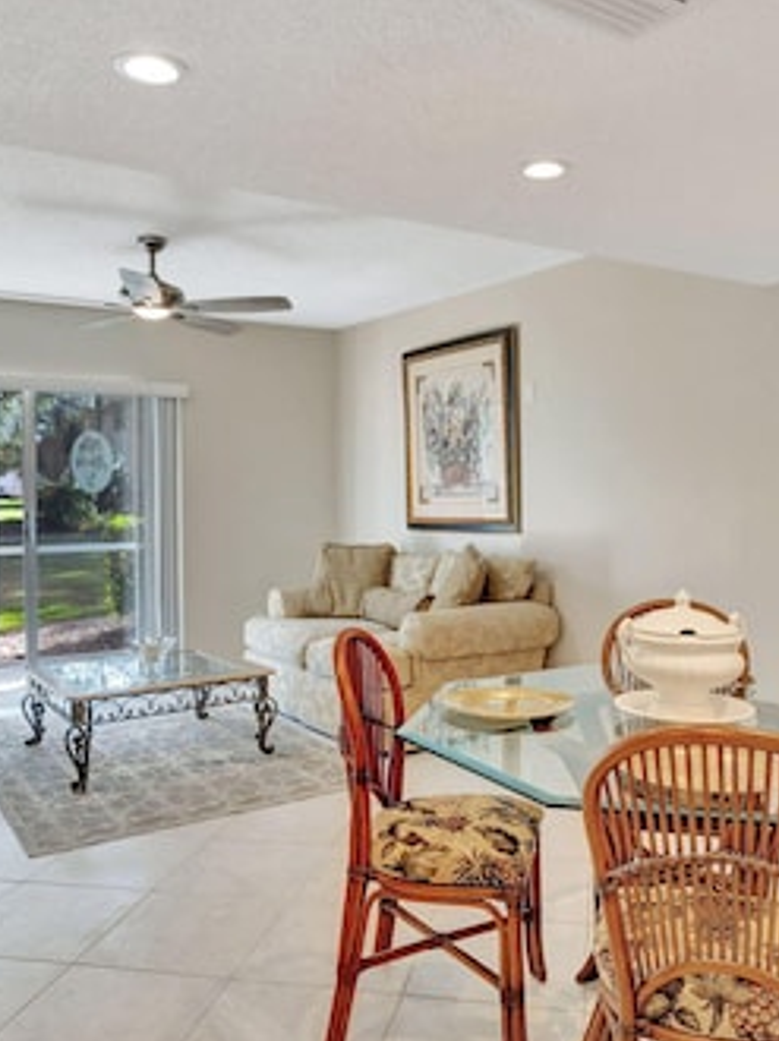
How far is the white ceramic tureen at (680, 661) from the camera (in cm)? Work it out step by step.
Edges: (616, 655), (747, 656)
True size: about 28.9 cm
Apparent size = sqrt((747 - 616)^2 + (656 - 655)^2) = 131 px
Focal length: about 970 px
Depth = focal length * true size / apparent size = 970 * 28.9 / 131 = 214.0 cm
